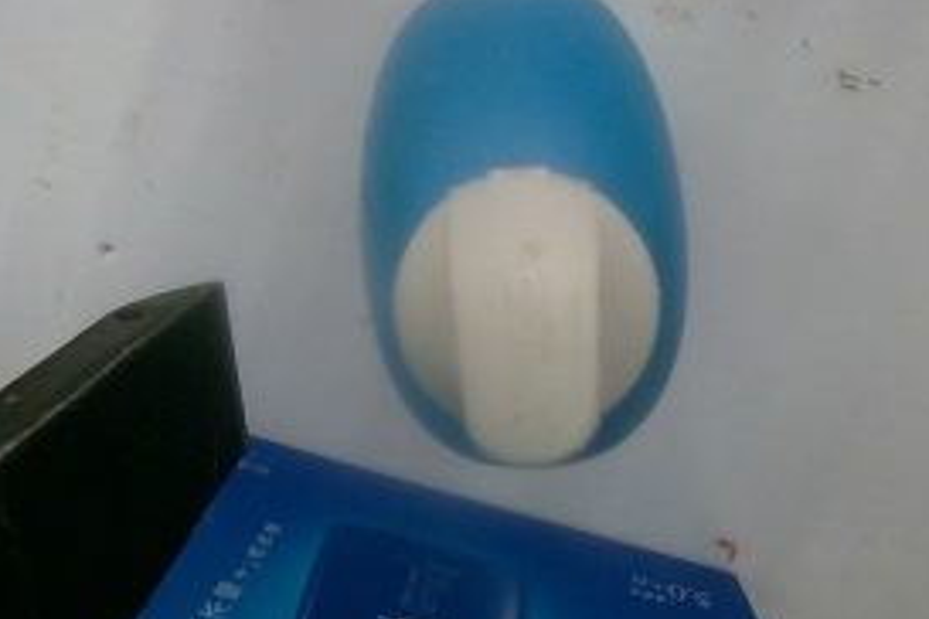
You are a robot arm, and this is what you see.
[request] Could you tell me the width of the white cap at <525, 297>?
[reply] 3 cm
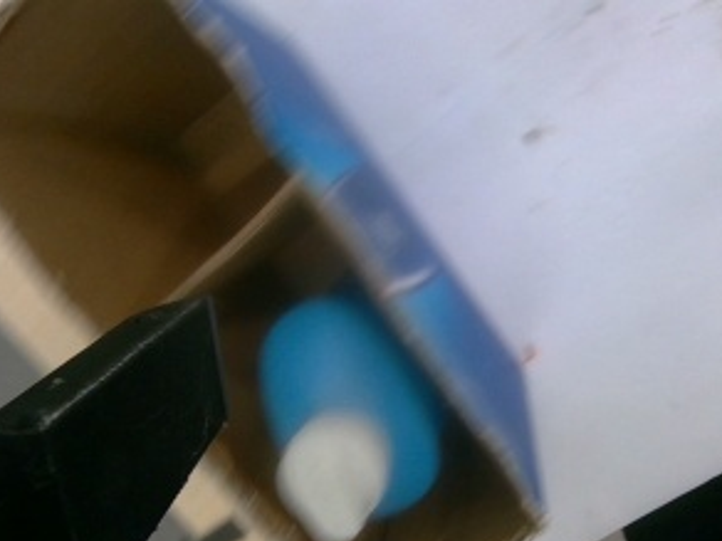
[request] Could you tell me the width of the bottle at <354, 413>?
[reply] 6 cm
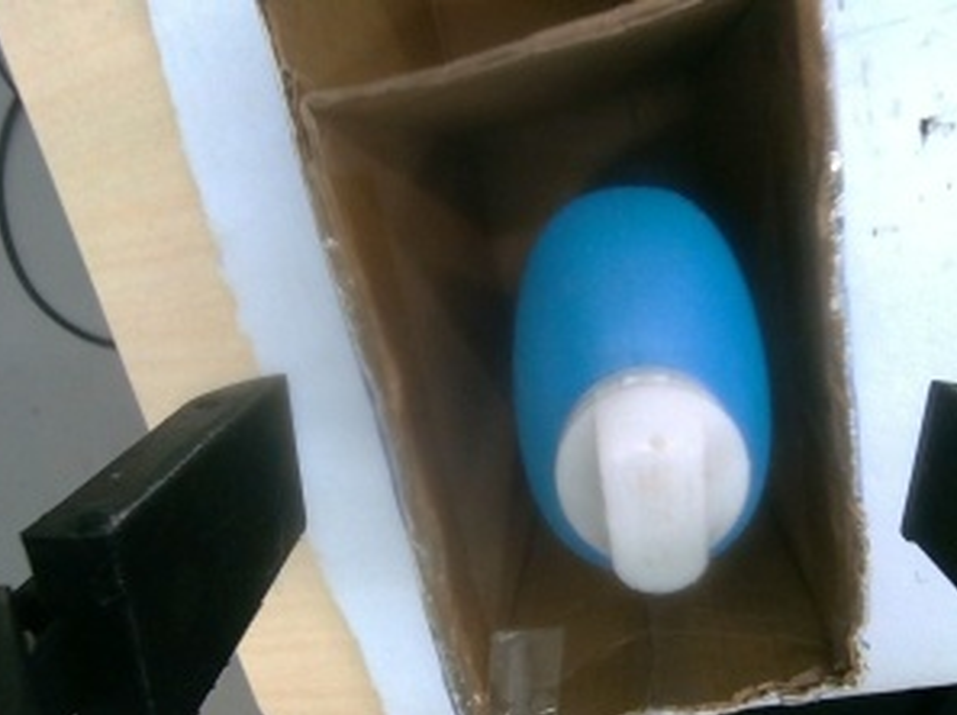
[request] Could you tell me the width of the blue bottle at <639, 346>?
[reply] 5 cm
